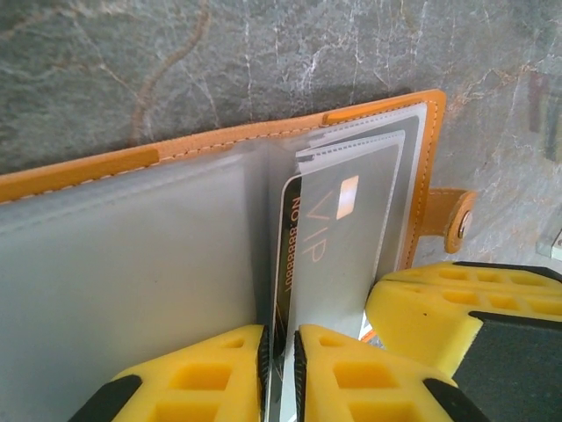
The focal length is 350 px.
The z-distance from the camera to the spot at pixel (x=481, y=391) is 0.103 m.
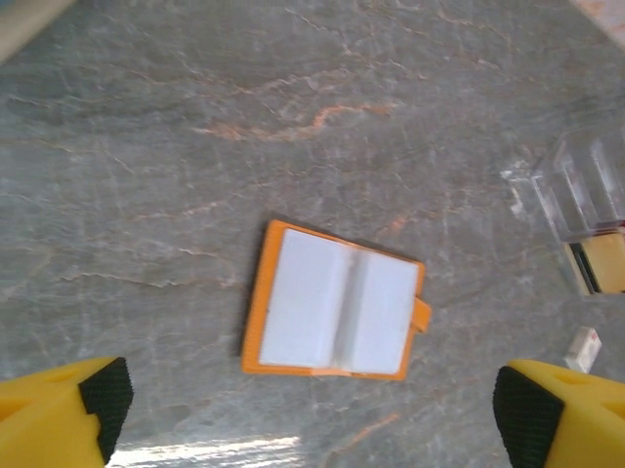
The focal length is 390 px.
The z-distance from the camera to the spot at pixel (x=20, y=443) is 0.061 m.
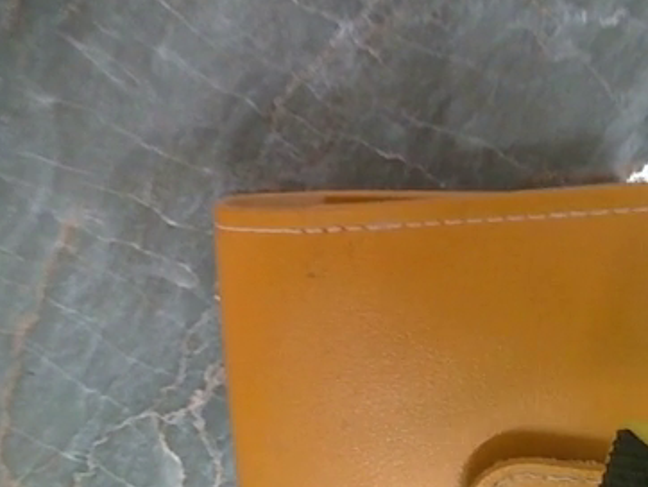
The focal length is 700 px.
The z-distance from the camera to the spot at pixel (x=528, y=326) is 0.106 m.
